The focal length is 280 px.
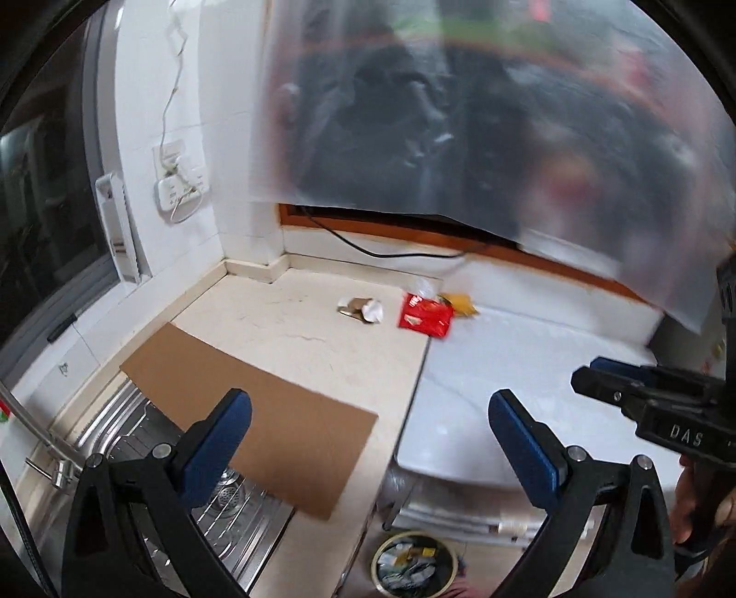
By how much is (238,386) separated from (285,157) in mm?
402

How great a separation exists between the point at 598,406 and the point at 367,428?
1.290 ft

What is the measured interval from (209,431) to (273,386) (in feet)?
1.163

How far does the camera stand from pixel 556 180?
348 millimetres

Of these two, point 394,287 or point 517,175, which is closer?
point 517,175

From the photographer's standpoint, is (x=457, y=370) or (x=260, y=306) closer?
(x=457, y=370)

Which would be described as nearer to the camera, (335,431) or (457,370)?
(335,431)

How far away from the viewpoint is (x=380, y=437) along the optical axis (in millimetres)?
350

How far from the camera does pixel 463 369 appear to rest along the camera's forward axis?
0.445 metres

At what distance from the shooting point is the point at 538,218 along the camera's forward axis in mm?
406

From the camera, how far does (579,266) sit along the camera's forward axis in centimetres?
39.9

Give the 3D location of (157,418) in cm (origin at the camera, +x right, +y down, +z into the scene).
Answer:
(-38.2, 19.6, 38.5)

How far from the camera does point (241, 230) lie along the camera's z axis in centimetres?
60.5

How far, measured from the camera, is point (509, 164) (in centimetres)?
37.1

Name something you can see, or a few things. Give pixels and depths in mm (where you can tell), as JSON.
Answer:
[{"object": "red wrapper", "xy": [426, 316], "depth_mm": 526}, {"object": "crumpled paper cup", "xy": [364, 309], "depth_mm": 527}, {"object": "steel sink", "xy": [138, 428], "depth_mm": 351}, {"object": "round bin", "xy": [375, 566]}, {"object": "cream counter", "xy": [295, 341], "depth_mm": 497}, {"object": "brown cardboard sheet", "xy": [258, 414]}]

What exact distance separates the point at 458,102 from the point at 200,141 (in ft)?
1.771

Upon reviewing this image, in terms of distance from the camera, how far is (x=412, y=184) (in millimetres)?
432

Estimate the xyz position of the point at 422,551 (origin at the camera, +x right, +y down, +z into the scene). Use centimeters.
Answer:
(17.1, 73.4, 61.9)
